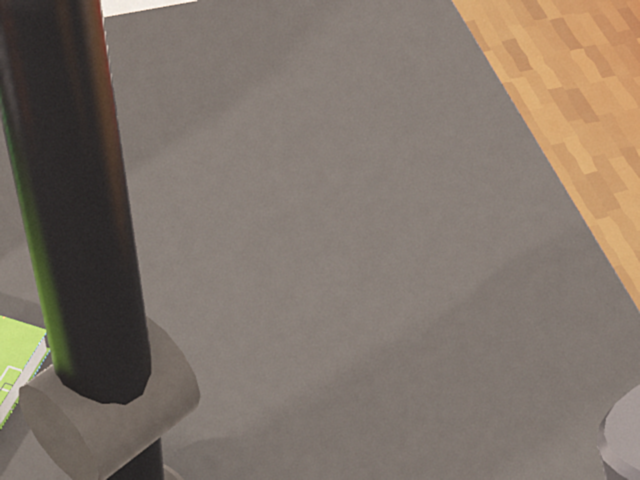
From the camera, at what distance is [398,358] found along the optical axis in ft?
2.80

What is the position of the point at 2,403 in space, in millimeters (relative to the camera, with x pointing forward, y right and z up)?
(808, -171, -88)

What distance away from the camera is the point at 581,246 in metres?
0.92

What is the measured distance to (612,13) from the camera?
7.680 feet

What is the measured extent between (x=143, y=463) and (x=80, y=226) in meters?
0.16

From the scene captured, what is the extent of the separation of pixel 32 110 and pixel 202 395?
1.101 ft

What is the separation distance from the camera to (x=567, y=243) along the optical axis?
3.011ft

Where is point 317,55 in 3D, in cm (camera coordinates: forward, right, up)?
(103.1, -0.2, 12.7)

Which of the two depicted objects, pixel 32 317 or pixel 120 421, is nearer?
pixel 120 421

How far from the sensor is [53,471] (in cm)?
79.5

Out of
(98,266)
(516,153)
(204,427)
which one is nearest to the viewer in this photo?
(98,266)

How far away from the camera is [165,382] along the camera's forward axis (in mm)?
655

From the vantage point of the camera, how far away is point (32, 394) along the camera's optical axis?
649 mm

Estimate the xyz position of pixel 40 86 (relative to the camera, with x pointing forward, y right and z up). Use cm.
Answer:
(51.6, -9.6, 5.3)

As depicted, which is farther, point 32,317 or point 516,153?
point 516,153

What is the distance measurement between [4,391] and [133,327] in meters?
0.22

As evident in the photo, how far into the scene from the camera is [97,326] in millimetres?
605

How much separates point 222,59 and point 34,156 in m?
0.49

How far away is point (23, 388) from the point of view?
0.65m

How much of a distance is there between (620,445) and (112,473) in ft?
1.20

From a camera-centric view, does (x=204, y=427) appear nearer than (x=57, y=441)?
No

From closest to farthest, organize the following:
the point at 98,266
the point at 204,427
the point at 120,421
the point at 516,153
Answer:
the point at 98,266
the point at 120,421
the point at 204,427
the point at 516,153

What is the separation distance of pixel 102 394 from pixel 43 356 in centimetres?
22.1
